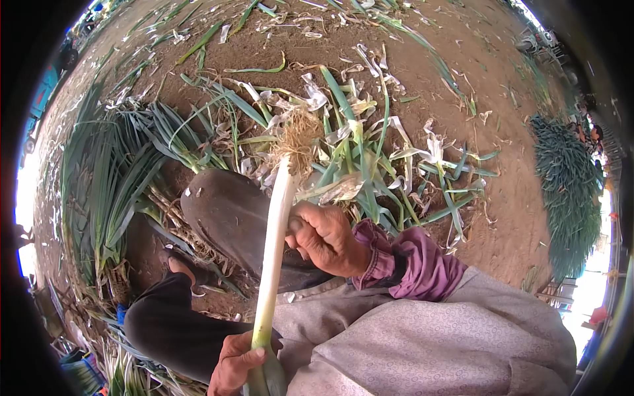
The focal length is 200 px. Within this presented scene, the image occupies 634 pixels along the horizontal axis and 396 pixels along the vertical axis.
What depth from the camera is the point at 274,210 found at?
0.201 m

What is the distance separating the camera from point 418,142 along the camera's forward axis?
0.774 metres

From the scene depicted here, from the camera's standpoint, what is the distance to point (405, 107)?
0.769m

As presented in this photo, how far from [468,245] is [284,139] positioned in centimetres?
94.9

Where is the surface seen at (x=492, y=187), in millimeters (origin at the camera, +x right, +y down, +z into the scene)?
(947, -98, 876)

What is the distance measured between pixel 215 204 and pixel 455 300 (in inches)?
14.87

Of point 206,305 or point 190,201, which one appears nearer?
point 190,201

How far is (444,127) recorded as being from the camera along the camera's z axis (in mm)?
797

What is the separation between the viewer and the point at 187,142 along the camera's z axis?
61.3cm

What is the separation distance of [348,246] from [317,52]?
2.986ft

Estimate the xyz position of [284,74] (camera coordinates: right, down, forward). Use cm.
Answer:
(-17.7, -54.5, 71.5)

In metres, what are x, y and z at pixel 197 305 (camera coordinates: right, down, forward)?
(-0.506, 0.397, 0.606)

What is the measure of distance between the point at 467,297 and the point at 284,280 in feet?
0.928

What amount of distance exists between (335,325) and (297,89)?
79.3 cm

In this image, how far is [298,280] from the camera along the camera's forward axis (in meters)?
0.304

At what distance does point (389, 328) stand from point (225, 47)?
1.225 meters

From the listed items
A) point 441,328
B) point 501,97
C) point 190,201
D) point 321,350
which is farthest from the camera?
point 501,97

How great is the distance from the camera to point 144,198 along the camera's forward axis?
1.845 feet

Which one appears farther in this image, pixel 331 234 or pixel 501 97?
pixel 501 97

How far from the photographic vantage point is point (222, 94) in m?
0.643

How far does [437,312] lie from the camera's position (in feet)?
0.618

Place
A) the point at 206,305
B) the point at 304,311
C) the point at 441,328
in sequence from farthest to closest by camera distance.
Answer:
1. the point at 206,305
2. the point at 304,311
3. the point at 441,328
